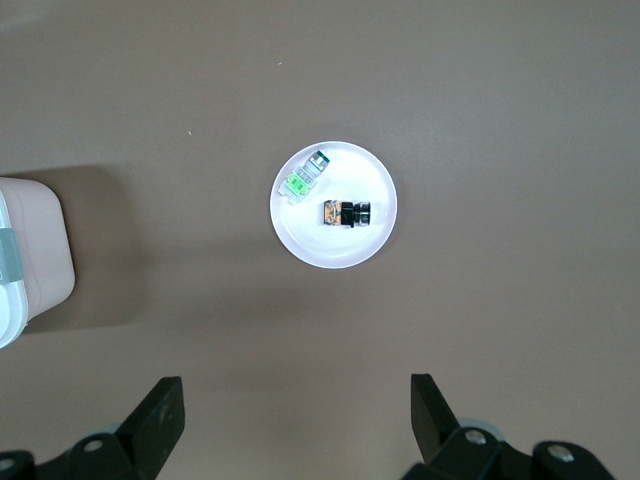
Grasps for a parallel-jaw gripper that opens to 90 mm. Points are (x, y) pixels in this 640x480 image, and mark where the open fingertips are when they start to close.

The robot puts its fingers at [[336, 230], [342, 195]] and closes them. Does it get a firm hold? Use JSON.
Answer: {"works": true}

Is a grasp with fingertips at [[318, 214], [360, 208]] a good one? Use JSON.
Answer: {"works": false, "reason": "finger_hits_object"}

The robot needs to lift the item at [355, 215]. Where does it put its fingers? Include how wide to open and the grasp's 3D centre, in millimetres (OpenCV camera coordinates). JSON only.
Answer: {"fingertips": [[345, 232], [348, 194]], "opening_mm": 55, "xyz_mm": [37, -41, 572]}

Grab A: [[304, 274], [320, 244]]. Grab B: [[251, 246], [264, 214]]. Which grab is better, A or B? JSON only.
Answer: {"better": "A", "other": "misses"}

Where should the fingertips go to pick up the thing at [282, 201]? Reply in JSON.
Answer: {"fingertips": [[271, 173], [315, 196]]}

